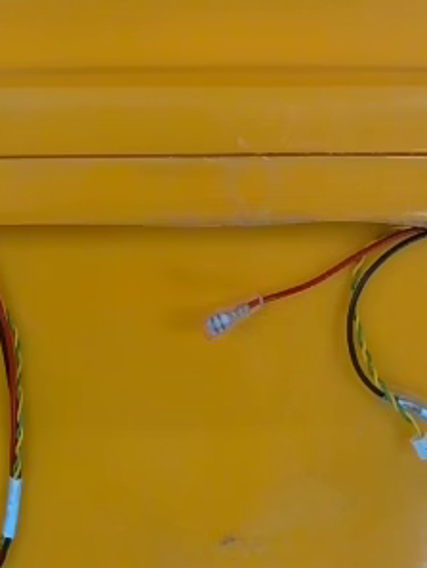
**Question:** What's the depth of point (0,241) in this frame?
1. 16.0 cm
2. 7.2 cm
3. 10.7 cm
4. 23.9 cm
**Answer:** 4

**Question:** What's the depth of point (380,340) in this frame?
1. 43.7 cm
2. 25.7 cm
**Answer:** 2

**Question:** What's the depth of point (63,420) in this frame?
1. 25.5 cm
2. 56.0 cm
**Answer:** 1

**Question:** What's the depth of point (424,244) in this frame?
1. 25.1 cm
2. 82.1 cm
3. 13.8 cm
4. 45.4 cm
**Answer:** 1

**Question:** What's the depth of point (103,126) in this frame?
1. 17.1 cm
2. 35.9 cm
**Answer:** 1

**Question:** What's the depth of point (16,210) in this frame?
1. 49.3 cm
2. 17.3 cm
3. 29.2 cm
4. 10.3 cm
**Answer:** 2

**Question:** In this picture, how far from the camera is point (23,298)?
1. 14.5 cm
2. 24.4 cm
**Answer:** 2

